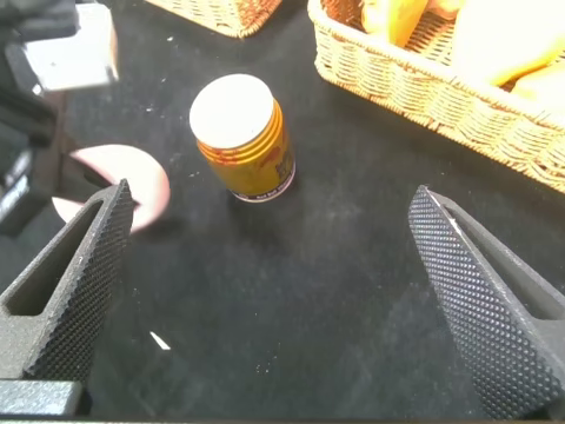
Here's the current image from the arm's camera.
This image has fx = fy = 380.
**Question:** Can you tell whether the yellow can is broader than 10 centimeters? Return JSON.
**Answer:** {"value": false}

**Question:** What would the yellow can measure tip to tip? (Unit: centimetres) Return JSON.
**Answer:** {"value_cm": 10.4}

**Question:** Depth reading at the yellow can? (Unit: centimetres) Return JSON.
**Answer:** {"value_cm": 26.1}

